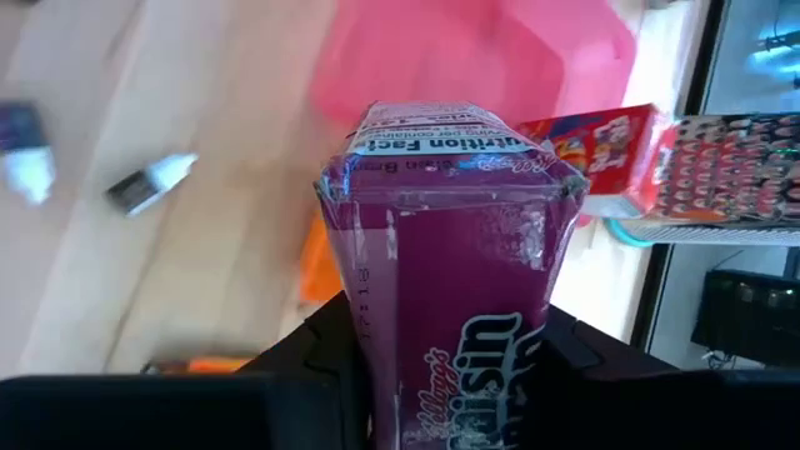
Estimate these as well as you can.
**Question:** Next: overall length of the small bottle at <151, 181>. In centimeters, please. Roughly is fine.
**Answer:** 5 cm

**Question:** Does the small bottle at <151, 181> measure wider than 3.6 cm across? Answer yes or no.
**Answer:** no

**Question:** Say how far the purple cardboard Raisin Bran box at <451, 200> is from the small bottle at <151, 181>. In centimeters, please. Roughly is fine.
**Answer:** 22 cm

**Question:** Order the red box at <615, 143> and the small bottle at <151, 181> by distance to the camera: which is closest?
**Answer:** the small bottle

